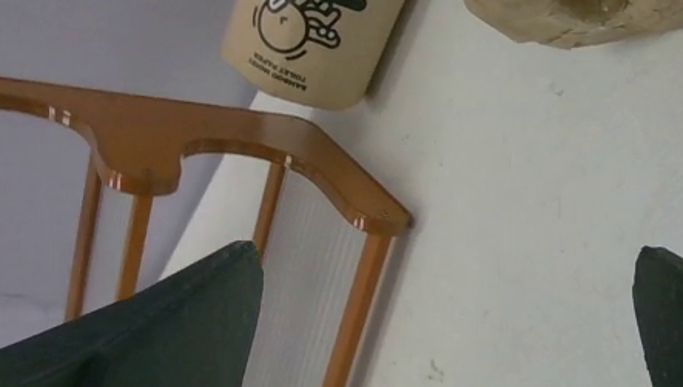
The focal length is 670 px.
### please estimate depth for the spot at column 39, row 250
82.8 cm

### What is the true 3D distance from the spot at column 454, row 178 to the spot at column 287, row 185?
22.1 cm

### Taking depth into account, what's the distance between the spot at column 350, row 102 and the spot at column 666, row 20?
24.5 cm

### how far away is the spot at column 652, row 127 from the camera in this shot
27.4 cm

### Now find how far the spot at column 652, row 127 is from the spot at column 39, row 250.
73.3 cm

